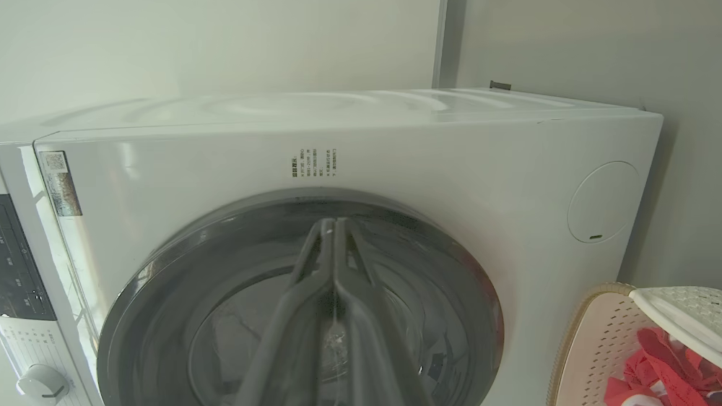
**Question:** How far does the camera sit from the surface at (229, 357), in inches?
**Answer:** Approximately 18.2 in.

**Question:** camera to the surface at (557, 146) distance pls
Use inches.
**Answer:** 16.8 in or so.

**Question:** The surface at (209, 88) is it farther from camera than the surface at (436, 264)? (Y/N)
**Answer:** Y

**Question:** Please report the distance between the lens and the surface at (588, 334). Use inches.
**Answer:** Roughly 17.2 in from the viewpoint.

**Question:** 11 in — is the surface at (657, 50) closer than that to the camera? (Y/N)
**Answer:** N

